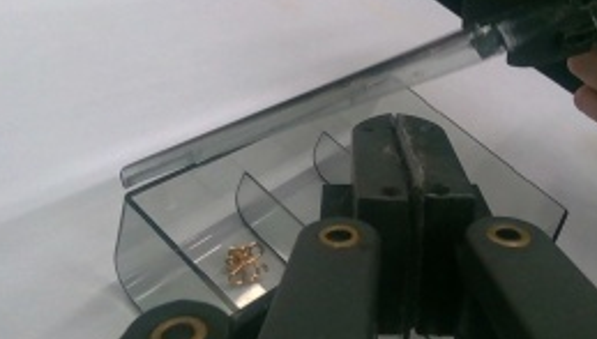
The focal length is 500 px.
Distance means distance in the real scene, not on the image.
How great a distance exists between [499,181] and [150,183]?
0.19 metres

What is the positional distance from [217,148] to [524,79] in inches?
16.74

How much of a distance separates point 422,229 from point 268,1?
363 millimetres

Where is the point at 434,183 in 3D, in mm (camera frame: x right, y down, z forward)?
(24, 2, 85)

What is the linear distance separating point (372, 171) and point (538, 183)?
0.32m

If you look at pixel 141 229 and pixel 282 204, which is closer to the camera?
pixel 141 229

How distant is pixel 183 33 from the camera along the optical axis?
32.6cm

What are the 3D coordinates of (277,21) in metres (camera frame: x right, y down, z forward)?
(-0.015, -0.115, 0.390)

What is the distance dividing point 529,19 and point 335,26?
0.745 feet

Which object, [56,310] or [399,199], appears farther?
[56,310]

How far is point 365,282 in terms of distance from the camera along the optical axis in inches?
2.58

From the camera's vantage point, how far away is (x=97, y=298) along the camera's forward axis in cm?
18.2

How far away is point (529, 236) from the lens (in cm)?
7.2

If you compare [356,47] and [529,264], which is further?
[356,47]

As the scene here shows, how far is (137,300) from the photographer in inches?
7.20

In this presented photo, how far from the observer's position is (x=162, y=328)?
63mm

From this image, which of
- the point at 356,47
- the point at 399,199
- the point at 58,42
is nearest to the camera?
the point at 399,199

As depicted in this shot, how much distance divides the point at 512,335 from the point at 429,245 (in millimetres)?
25

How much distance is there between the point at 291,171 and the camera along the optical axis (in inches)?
10.43

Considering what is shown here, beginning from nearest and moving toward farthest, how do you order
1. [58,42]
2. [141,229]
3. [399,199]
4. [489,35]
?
[399,199], [141,229], [489,35], [58,42]

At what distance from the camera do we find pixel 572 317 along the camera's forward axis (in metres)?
0.06

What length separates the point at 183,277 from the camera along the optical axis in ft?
0.53

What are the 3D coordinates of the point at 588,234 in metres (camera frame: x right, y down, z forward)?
(0.204, 0.046, 0.336)
